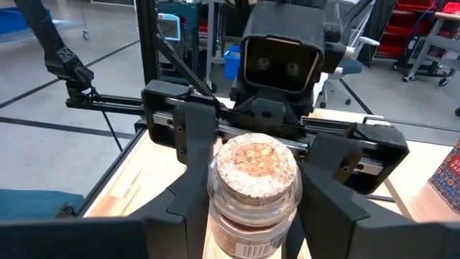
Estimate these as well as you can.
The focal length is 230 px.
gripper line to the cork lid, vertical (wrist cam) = Up 14 mm.
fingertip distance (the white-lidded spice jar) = 27 mm.
